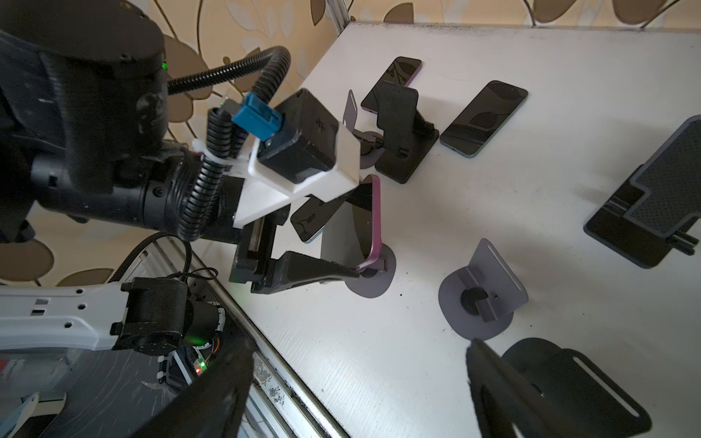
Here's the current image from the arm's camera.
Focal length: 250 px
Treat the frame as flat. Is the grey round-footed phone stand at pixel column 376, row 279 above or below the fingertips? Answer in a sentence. In the frame, the grey round-footed phone stand at pixel column 376, row 279 is above the fingertips.
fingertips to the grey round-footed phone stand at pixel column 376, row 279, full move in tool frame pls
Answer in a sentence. Go 1.1 inches to the right, 6.3 inches down and 9.0 inches forward.
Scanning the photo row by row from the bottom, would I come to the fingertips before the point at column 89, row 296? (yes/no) Yes.
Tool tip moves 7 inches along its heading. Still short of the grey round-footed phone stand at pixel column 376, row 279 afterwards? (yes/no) yes
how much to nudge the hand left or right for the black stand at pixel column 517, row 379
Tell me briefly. Maybe 1.9 inches to the right.
